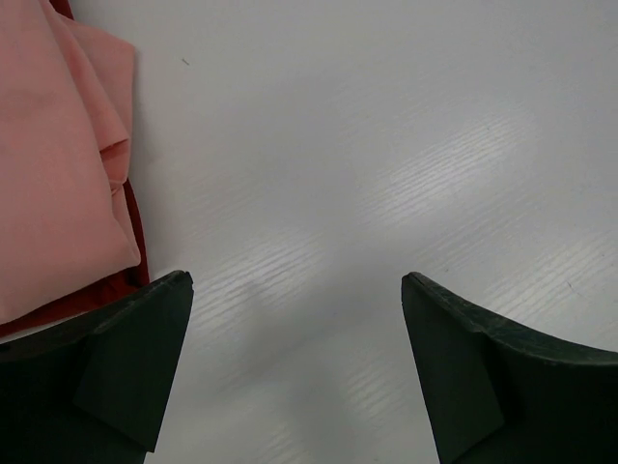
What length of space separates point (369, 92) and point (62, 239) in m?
0.207

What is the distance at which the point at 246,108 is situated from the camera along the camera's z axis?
10.14 inches

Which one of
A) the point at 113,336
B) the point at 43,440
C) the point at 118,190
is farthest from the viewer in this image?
the point at 118,190

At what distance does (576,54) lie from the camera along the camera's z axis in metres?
0.268

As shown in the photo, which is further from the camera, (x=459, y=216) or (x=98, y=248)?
(x=459, y=216)

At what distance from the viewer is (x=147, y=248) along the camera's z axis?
24.3 cm

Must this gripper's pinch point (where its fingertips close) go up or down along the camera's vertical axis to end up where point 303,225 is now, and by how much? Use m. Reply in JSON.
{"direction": "up", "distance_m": 0.024}

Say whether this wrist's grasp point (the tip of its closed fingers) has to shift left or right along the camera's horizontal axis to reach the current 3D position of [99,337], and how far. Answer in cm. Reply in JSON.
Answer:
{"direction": "left", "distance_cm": 4.2}

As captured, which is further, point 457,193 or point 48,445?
point 457,193

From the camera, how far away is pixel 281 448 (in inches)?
8.93

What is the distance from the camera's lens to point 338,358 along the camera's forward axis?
0.771ft

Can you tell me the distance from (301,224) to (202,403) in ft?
0.415

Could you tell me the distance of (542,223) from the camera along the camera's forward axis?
25.0cm

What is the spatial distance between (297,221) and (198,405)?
0.424 ft

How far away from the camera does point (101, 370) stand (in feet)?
0.283

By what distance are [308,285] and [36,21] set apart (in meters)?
0.202

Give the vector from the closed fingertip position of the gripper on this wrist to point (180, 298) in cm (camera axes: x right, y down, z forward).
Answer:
(-4.2, 0.6, -1.3)

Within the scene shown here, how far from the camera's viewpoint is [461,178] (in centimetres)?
25.3

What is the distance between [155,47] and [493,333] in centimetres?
28.0

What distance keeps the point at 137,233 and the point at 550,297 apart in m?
0.268

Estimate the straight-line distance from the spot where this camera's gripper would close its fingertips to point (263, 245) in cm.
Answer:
9.9

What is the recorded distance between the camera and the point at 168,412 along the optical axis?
229mm

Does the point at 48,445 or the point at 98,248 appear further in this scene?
the point at 98,248

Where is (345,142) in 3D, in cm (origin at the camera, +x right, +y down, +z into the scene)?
(2.3, -6.4, 25.6)

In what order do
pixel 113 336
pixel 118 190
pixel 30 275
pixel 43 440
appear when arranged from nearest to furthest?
pixel 43 440
pixel 113 336
pixel 30 275
pixel 118 190

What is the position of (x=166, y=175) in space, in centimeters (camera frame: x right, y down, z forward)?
(-9.6, -4.1, 24.9)

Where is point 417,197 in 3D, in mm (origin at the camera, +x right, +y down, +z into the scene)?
(70, -26, 251)
